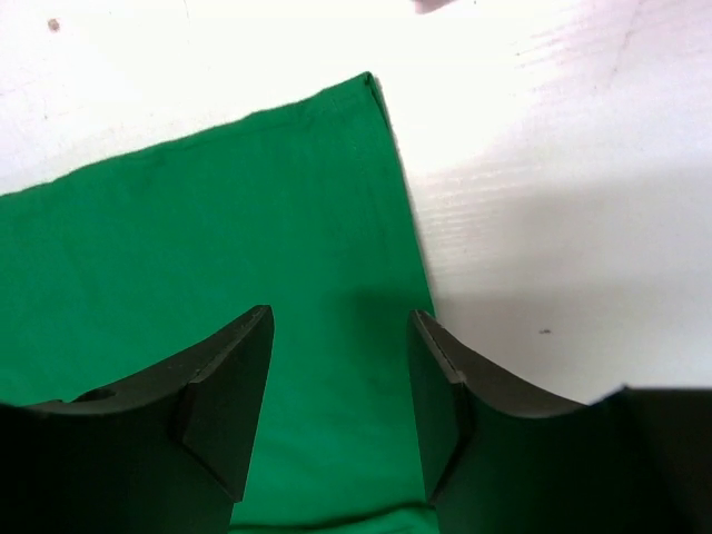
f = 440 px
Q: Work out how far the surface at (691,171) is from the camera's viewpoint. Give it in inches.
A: ~5.9 in
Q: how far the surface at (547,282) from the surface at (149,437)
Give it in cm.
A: ~15.6 cm
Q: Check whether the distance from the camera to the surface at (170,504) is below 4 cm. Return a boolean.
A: False
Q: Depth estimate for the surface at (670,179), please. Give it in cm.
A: ~15.4 cm
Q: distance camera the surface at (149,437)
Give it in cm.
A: ~6.4 cm
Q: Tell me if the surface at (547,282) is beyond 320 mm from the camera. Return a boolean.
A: False
